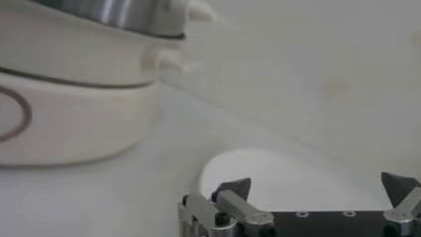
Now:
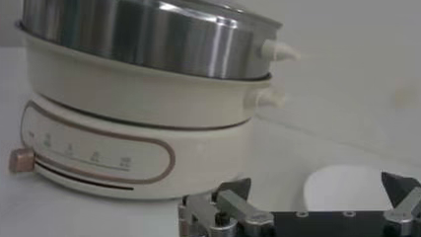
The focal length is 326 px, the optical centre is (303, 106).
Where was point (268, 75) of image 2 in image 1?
[182, 36]
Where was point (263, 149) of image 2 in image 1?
[171, 122]
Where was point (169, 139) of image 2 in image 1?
[25, 90]
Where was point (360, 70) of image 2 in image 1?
[293, 53]
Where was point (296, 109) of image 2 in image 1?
[219, 84]
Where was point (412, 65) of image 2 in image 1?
[346, 57]
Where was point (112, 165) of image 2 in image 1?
out of view
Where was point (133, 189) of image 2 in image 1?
out of view
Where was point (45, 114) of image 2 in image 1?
out of view
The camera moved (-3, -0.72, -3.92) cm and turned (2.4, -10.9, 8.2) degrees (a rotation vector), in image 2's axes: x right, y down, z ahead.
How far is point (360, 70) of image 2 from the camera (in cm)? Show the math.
Match in image 1: (293, 53)
Lens distortion: small
Without the rotation = (293, 53) rotated by (-2.4, 10.9, -8.2) degrees = (349, 64)
Parallax in x = 349 - 360 = -11 px
Pixels from centre = 349 - 303 = 46 px
Depth = (focal length * move right - pixels from centre * move ahead) / parallax = (326 * (-3) - 46 * (-3.92)) / (-11) = (-978 - (-180.32)) / (-11) = -797.68 / (-11) = 72.5 cm
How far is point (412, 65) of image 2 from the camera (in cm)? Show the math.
Match in image 1: (346, 57)
Lens distortion: small
Without the rotation = (346, 57) rotated by (-2.4, 10.9, -8.2) degrees = (404, 59)
Parallax in x = 404 - 412 = -8 px, too small to triangulate
Estimated depth ~ 70.2 cm
